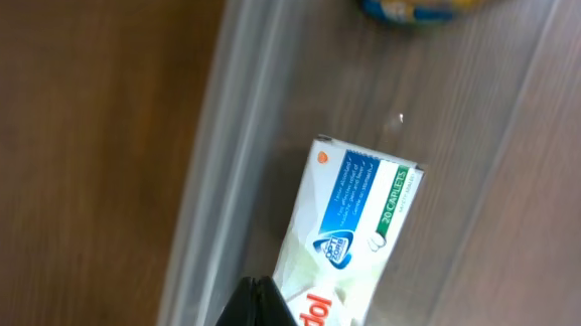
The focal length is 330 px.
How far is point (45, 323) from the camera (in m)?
0.214
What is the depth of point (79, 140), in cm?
19.2
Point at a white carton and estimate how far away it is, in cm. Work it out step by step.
Location: (357, 187)
Endpoints: (286, 235), (385, 265)
Apparent size = sqrt((385 - 286)**2 + (265 - 235)**2) = 103 px
Real size ~ 4.4 cm
Distance = focal length * real size / apparent size = 330 * 4.4 / 103 = 14.1 cm
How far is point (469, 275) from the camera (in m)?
0.174
